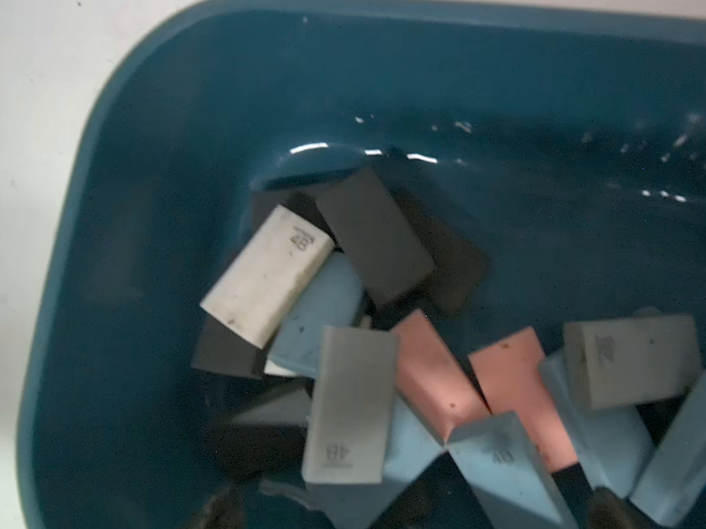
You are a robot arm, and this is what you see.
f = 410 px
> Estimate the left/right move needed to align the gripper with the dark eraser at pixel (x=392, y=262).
0.2 inches to the left
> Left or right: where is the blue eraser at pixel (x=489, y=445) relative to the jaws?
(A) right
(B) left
A
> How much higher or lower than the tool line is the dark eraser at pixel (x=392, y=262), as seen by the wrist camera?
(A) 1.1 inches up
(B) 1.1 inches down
A
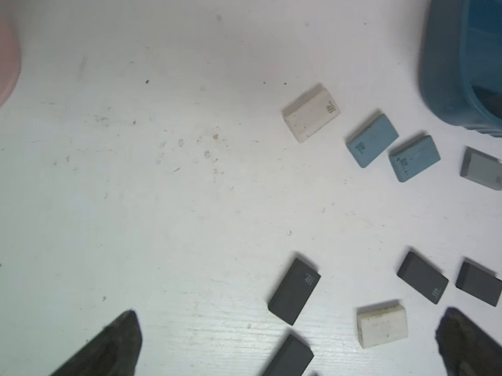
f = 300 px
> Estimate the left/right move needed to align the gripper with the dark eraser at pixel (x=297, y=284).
0.2 inches to the right
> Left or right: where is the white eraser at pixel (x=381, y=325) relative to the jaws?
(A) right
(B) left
A
